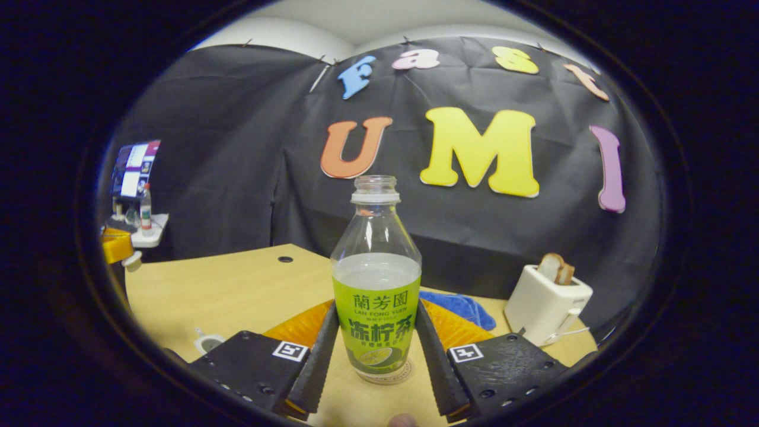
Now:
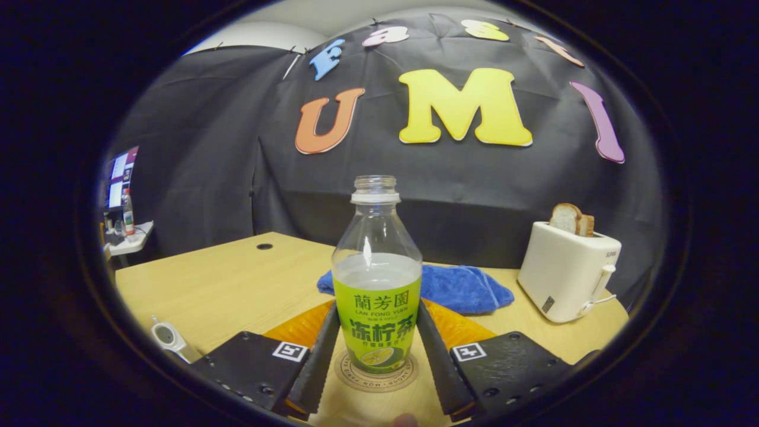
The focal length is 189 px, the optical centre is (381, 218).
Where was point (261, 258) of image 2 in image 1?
[281, 271]
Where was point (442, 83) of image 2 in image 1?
[465, 125]
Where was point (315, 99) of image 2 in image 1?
[342, 121]
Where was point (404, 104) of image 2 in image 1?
[428, 143]
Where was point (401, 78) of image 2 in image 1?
[427, 114]
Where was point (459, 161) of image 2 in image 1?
[470, 207]
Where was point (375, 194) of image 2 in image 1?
moved
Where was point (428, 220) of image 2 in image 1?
[435, 255]
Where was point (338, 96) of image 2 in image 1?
[366, 122]
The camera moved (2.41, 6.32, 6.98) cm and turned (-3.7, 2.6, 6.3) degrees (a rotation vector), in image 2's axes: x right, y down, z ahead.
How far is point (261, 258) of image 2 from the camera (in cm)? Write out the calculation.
In image 1: (281, 271)
Lens distortion: too large to triangulate
Depth by eye: about 43.5 cm
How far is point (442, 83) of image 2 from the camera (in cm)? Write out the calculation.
In image 1: (465, 125)
Lens distortion: too large to triangulate
Depth by eye: about 39.0 cm
